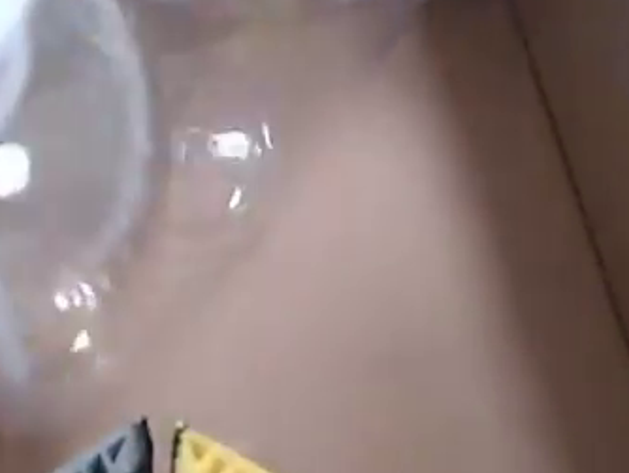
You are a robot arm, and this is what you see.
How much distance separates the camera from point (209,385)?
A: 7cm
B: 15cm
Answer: B
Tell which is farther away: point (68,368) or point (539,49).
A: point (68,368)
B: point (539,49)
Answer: B
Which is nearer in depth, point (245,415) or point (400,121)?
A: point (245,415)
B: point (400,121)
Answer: A
